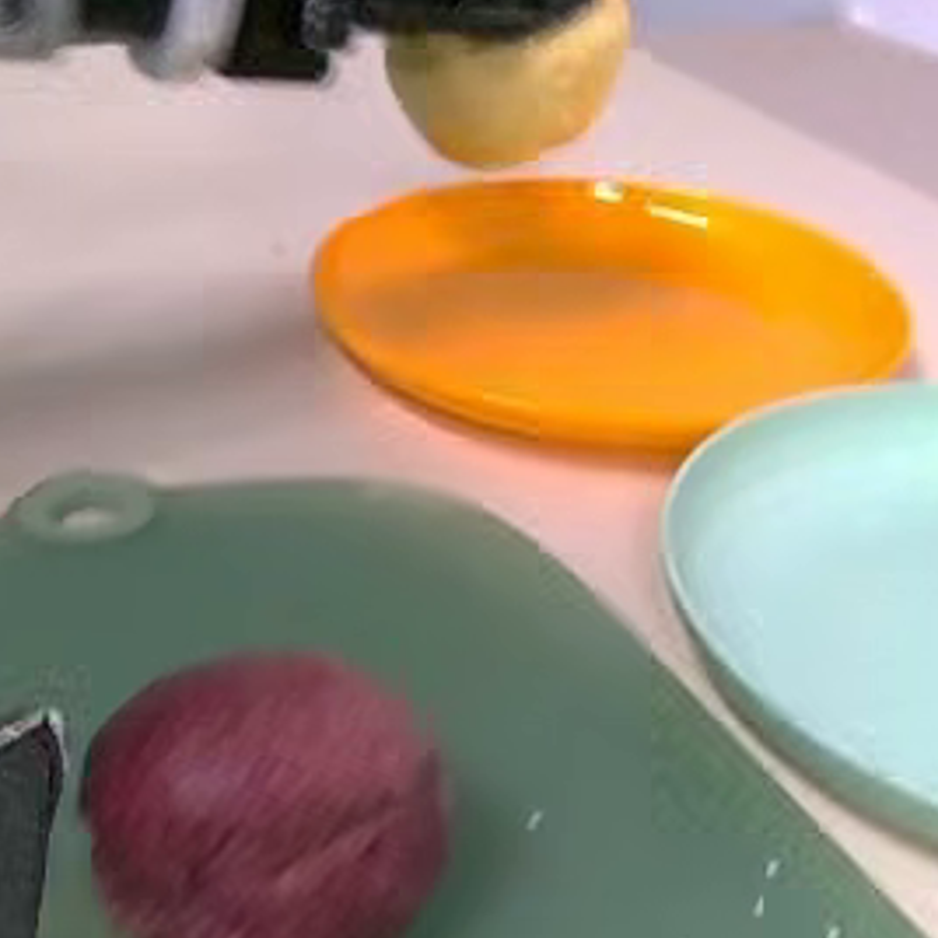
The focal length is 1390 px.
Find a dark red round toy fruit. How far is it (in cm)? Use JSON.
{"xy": [267, 806], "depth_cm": 21.2}
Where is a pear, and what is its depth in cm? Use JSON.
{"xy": [491, 103], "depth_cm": 37.5}
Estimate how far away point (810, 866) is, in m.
0.27
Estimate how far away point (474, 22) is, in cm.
34.6
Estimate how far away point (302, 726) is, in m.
0.22
